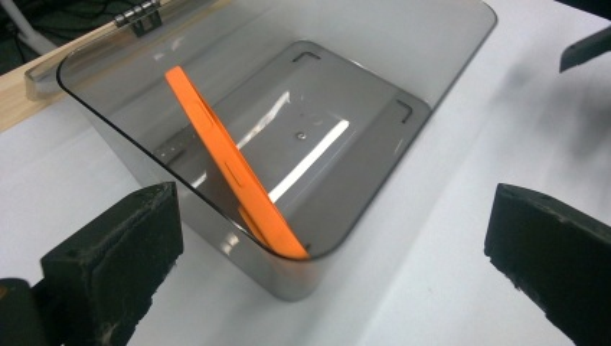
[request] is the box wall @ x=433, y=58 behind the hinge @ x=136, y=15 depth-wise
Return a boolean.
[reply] true
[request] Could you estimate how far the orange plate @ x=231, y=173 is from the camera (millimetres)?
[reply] 158 millimetres
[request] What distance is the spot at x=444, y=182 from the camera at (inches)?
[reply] 10.2 inches
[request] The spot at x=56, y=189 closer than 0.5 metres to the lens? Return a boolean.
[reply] true
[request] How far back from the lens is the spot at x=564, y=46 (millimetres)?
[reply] 367 millimetres
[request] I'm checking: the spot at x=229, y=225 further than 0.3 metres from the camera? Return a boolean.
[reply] false
